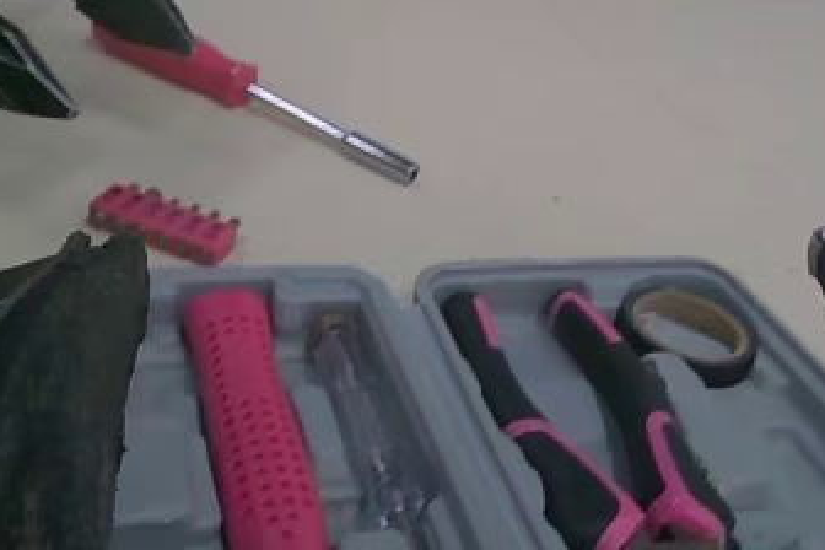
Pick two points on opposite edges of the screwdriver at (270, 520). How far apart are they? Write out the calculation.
True size ≈ 2.1 cm
Edge pixels: (223, 530), (322, 509)
Size in pixels = √((322 − 223)² + (530 − 509)²) = 101 px
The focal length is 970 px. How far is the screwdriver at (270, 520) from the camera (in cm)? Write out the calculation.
Depth = focal length × true size / size in pixels = 970 × 2.1 / 101 = 20.2 cm
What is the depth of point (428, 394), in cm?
24.6
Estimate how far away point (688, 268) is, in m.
0.329
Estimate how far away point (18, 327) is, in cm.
7.0
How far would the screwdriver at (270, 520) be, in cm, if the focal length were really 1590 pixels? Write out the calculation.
Depth = focal length × true size / size in pixels = 1590 × 2.1 / 101 = 33.1 cm
